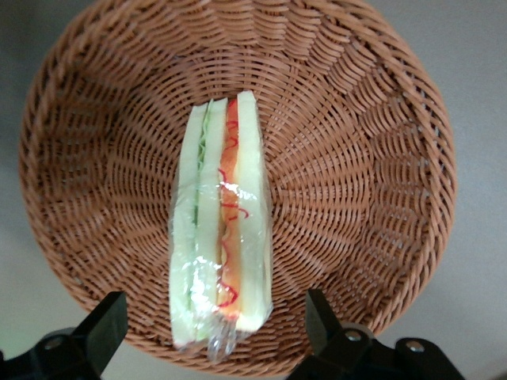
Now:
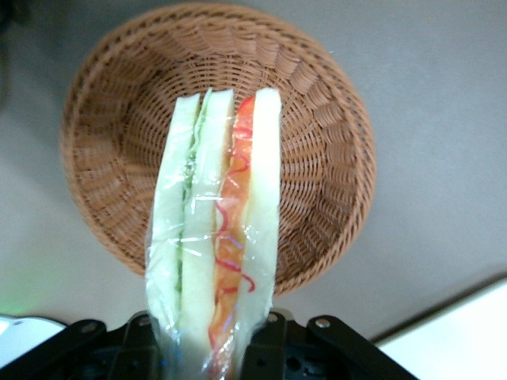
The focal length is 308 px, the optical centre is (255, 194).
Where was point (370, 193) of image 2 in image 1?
[448, 222]
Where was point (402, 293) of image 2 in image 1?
[472, 351]
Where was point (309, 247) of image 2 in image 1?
[355, 297]
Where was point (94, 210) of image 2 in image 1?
[67, 255]
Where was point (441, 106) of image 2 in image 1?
out of view
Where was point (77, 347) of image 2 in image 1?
on the gripper
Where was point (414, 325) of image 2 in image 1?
out of view
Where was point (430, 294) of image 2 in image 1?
out of view
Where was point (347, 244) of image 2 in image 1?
[414, 294]
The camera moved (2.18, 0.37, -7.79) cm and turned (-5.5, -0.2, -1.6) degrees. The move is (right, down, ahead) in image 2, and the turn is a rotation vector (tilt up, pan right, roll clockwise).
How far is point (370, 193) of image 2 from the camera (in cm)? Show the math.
Same point in image 1: (448, 222)
Lens distortion: small
Without the rotation = (448, 222) rotated by (5.5, 0.2, 1.6) degrees = (448, 198)
Disparity in x = 448 - 370 = 78 px
Pixels from centre = 448 - 255 = 193 px
Depth = (focal length · move right - pixels from centre · move ahead) / disparity = (308 · 2.18 - 193 · (-7.79)) / 78 = (671.44 - (-1503.47)) / 78 = 2174.91 / 78 = 27.9 cm
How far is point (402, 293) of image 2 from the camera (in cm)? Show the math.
Same point in image 1: (472, 351)
Lens distortion: small
Without the rotation = (472, 351) rotated by (5.5, 0.2, 1.6) degrees = (460, 321)
Disparity in x = 460 - 402 = 58 px
Pixels from centre = 460 - 255 = 205 px
Depth = (focal length · move right - pixels from centre · move ahead) / disparity = (308 · 2.18 - 205 · (-7.79)) / 58 = (671.44 - (-1596.95)) / 58 = 2268.39 / 58 = 39.1 cm
